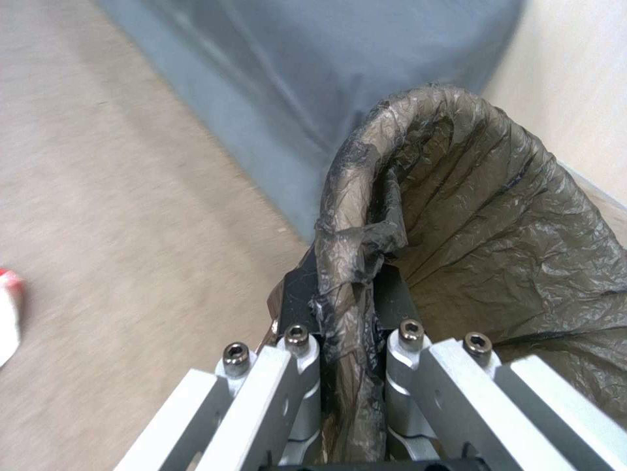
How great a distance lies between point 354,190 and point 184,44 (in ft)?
2.024

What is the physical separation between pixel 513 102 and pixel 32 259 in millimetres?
1173

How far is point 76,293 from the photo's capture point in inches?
17.87

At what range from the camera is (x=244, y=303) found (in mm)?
513

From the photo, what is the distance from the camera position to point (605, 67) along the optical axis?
784 millimetres

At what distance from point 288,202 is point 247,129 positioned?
0.124m

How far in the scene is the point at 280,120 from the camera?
0.495m

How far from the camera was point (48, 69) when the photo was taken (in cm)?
69.7

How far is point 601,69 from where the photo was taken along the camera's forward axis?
0.791 metres

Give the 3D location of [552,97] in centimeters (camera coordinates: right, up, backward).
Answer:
(67.5, 30.1, -87.5)

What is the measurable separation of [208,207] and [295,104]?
0.758 ft

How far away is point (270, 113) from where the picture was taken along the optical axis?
1.670 ft

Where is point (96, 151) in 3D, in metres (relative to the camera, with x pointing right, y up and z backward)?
(-0.407, 0.129, -0.602)

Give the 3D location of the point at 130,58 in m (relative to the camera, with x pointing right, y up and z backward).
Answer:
(-0.440, 0.334, -0.769)

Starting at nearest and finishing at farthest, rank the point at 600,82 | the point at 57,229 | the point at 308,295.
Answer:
the point at 308,295
the point at 57,229
the point at 600,82

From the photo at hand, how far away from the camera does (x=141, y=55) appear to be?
2.559 ft

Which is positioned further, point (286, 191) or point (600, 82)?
point (600, 82)

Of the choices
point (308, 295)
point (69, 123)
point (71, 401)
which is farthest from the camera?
point (69, 123)

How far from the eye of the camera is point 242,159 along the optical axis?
62.3 cm

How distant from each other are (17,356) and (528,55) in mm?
1191

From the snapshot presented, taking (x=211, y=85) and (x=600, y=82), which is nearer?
(x=211, y=85)

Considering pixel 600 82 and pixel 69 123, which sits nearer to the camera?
pixel 69 123

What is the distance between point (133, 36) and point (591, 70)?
1.155 m
